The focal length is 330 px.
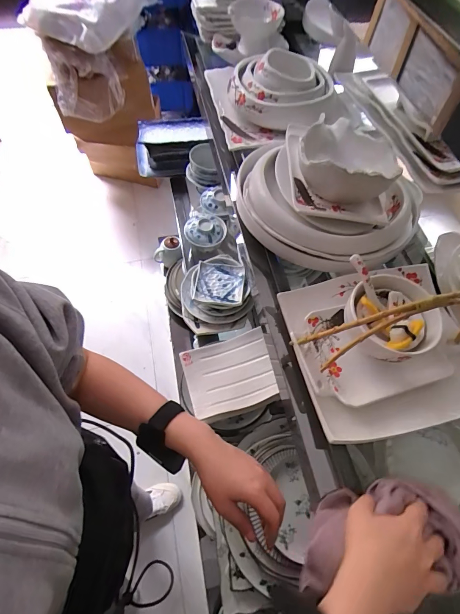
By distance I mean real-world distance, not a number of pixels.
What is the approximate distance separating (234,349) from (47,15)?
1.684 meters

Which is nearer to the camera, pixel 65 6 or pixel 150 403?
pixel 150 403

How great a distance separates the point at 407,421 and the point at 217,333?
1.688 ft

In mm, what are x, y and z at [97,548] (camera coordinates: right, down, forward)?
(-149, 270, 366)

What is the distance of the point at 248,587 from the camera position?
59.9 cm

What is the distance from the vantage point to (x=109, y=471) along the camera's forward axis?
413 mm

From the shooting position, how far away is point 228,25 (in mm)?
868

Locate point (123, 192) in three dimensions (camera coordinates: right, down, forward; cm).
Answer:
(-72.1, -77.9, 222.4)

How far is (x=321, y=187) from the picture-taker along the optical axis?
0.505 m

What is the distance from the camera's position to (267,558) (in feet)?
1.687

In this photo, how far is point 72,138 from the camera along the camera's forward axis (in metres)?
1.920

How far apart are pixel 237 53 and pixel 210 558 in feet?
5.219

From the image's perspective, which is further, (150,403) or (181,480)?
(181,480)

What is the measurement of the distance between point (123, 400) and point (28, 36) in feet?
6.402

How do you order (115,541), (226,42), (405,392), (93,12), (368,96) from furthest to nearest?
(93,12) > (226,42) > (368,96) > (405,392) > (115,541)

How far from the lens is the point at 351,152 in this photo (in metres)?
0.576

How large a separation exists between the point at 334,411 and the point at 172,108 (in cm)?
248.9

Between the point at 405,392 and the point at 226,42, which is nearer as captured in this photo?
the point at 405,392

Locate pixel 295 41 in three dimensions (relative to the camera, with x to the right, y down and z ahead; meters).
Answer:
(0.219, -0.891, 1.101)

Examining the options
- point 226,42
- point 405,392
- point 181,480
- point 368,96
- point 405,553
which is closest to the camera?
point 405,553

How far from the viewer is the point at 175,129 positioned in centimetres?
120.0

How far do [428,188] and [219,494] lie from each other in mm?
650

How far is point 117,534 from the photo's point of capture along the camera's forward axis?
1.274 feet
